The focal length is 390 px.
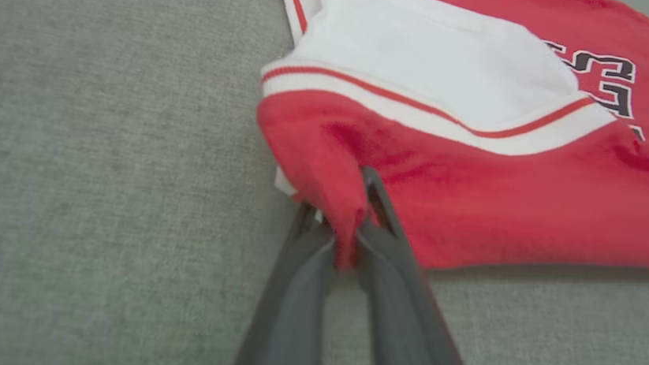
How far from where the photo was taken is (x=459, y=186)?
0.135 meters

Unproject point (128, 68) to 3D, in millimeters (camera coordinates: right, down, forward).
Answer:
(-72, -42, 144)

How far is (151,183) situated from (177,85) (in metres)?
0.041

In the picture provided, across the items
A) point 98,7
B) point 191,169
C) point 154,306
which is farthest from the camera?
point 98,7

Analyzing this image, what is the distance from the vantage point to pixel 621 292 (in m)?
0.143

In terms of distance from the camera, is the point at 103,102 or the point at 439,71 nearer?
the point at 103,102

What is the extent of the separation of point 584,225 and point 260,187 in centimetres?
12.2

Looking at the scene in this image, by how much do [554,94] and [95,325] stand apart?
0.193 meters

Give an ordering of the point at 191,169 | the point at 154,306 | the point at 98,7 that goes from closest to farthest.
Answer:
1. the point at 154,306
2. the point at 191,169
3. the point at 98,7

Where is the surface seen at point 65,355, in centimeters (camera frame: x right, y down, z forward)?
(-6.4, 4.3, 10.1)

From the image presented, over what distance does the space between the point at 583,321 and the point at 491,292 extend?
0.123 feet

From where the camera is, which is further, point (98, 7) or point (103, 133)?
point (98, 7)

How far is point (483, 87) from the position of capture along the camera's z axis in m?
0.167

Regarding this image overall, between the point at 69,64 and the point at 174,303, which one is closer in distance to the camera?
the point at 174,303

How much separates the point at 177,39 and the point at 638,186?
0.210 m

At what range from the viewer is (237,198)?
0.420 feet

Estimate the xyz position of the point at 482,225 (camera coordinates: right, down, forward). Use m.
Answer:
(0.054, 0.015, 0.129)

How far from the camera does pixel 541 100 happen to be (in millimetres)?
165

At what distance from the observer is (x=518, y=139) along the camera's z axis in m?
0.151

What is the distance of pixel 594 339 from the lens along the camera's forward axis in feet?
0.430

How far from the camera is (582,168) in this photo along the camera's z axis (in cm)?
15.6

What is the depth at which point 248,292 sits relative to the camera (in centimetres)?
11.6

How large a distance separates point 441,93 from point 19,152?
0.150 meters
